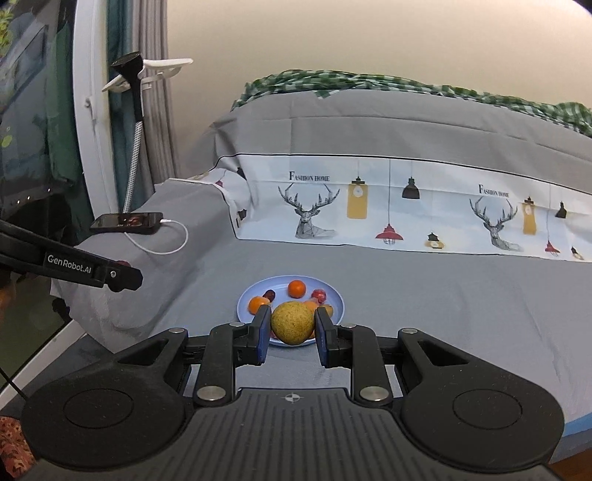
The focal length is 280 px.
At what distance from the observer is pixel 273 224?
85.7 centimetres

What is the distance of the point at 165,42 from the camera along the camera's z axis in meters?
0.90

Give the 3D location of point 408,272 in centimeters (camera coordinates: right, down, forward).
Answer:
(27.3, 5.9, 62.3)

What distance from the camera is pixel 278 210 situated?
2.855 ft

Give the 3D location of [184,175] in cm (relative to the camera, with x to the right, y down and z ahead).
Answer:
(-52.1, -34.6, 121.5)

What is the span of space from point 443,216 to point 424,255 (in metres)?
0.18

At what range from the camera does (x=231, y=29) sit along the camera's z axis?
0.87 m

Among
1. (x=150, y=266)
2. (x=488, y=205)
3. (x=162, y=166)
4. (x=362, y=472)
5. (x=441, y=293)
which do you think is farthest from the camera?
(x=162, y=166)

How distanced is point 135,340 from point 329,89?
89.4cm

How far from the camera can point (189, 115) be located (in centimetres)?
109.4

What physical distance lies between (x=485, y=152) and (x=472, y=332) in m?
0.59

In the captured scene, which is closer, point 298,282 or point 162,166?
point 298,282

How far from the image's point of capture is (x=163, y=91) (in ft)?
3.28

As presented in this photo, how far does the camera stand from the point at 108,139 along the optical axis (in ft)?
3.03

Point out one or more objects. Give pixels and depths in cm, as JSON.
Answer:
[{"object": "round yellow-green fruit", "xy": [292, 323], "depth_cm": 12.5}]

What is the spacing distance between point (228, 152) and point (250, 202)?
20.9 centimetres

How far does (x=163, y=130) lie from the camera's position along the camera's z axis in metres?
1.06

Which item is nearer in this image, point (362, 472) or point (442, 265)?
point (362, 472)
